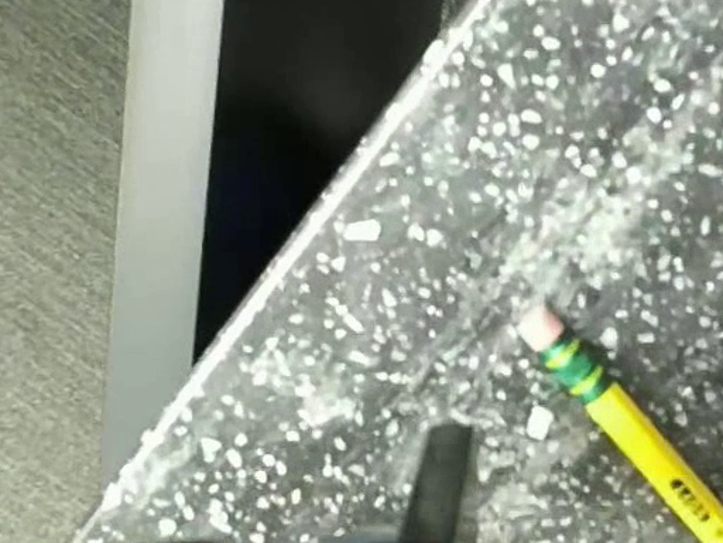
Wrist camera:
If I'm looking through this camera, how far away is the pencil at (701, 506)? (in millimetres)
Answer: About 182 mm
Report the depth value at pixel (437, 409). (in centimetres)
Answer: About 19 cm
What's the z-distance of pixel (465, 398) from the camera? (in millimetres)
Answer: About 191 mm
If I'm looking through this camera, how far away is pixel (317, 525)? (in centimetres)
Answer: About 20 cm
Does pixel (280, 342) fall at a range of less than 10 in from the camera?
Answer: Yes
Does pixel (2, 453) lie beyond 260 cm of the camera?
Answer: No
